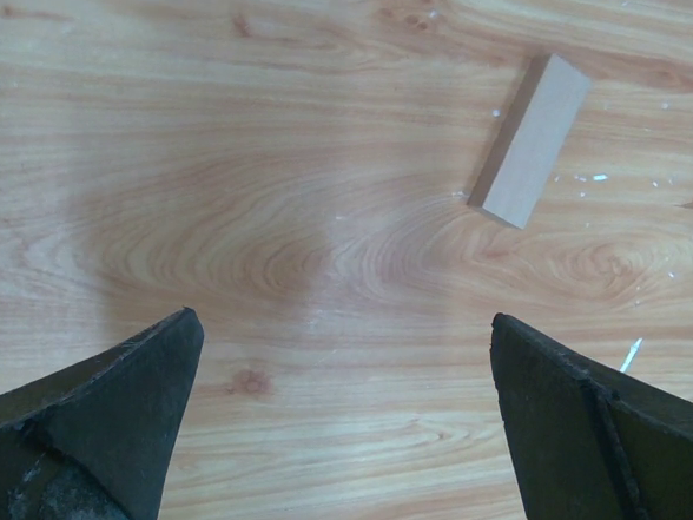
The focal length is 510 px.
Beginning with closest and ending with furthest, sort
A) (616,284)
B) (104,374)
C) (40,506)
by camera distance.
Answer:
(40,506)
(104,374)
(616,284)

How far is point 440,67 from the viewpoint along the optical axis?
0.723 ft

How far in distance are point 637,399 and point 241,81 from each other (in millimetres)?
168

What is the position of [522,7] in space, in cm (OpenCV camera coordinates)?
(7.9, -11.4, 22.9)

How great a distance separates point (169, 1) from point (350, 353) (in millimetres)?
156

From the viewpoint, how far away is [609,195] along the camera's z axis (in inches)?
10.29

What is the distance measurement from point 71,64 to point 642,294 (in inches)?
11.52

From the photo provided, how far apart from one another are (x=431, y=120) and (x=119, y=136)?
12.7 cm

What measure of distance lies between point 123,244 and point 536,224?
0.19 m

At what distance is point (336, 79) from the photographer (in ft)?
0.68

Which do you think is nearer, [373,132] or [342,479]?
[373,132]

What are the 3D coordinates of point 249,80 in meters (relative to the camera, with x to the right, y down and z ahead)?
(-0.037, -0.069, 0.196)

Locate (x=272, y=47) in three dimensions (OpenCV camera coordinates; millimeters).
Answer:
(-28, -82, 197)

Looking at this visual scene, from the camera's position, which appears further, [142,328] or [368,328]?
[368,328]

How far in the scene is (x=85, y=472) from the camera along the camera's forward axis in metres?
0.09

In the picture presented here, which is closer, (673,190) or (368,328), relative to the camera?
(368,328)

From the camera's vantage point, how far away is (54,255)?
183mm

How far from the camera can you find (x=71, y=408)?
3.18 inches

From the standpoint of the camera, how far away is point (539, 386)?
0.11 meters

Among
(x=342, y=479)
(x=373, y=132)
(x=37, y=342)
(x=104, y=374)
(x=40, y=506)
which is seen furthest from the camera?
(x=342, y=479)

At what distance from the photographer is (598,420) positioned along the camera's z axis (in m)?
0.09

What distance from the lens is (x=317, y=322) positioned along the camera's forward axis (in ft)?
0.72

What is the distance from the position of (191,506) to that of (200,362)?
2.52 inches
